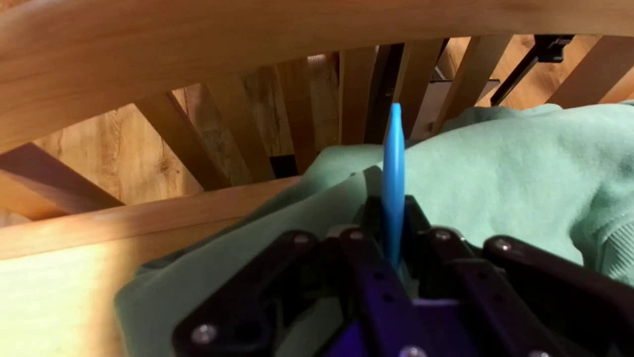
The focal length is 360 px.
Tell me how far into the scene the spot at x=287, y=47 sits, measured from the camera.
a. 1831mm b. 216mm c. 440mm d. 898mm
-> b
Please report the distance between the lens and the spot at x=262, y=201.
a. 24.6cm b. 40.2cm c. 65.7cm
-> a
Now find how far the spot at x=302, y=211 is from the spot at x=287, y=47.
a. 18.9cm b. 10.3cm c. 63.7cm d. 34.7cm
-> b
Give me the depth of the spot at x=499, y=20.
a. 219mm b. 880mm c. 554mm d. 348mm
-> a
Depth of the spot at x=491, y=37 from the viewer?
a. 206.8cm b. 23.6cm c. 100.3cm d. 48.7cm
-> b
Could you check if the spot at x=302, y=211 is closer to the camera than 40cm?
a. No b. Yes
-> b
